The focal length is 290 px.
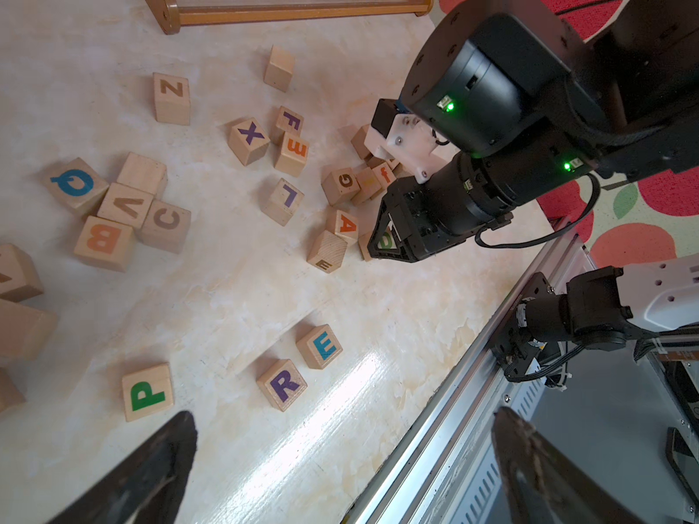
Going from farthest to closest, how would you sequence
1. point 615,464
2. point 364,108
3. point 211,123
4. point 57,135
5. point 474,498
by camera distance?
1. point 615,464
2. point 364,108
3. point 474,498
4. point 211,123
5. point 57,135

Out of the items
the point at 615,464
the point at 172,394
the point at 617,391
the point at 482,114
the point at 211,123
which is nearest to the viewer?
the point at 482,114

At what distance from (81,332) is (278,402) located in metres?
0.159

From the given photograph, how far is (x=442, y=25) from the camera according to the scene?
0.177 meters

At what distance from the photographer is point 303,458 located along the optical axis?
0.272 metres

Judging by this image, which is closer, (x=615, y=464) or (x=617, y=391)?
(x=615, y=464)

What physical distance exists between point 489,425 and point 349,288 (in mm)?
256

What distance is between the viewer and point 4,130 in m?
0.222

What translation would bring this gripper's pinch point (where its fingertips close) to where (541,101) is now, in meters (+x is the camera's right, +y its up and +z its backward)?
(0.105, 0.129, -0.062)

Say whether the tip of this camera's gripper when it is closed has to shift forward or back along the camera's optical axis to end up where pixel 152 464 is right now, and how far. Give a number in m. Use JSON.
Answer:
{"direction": "back", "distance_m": 0.022}

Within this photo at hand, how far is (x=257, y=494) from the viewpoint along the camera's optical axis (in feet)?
0.811

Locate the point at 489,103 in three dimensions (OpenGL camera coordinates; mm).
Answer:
(78, 84, -166)

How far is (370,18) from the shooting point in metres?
0.498

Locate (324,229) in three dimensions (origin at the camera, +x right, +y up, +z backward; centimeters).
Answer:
(-3.1, 3.7, -34.6)

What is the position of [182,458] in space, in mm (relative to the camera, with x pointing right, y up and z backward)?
(-51, -55, -88)

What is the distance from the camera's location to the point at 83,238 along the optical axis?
0.681ft

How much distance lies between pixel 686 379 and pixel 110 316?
1.091m

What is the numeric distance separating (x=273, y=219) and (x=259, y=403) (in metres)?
0.172

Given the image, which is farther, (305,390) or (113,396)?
(305,390)

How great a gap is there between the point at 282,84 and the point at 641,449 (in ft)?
2.700

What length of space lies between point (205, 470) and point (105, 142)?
0.919 ft

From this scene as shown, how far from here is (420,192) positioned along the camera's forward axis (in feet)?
0.886

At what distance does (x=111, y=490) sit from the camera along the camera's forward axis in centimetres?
6.4

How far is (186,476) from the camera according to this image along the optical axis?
91 millimetres

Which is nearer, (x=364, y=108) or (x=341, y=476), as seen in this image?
(x=341, y=476)

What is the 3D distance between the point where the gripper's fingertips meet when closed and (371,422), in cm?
24.6

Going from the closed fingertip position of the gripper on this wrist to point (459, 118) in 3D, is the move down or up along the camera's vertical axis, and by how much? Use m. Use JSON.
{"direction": "up", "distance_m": 0.128}
